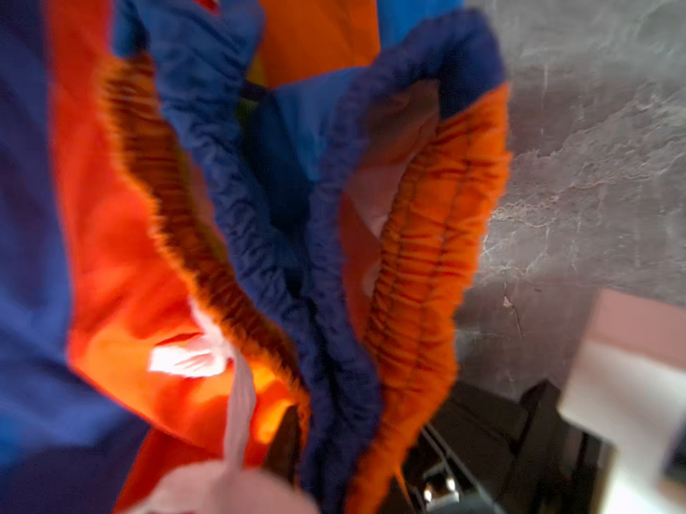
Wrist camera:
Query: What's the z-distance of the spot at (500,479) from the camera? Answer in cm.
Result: 6.6
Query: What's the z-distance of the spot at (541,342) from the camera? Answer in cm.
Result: 17.9
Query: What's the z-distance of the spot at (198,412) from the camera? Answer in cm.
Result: 14.5
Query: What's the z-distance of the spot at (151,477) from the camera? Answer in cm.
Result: 6.3
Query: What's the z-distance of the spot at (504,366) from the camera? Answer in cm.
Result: 18.5
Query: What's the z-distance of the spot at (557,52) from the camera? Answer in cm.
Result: 12.5
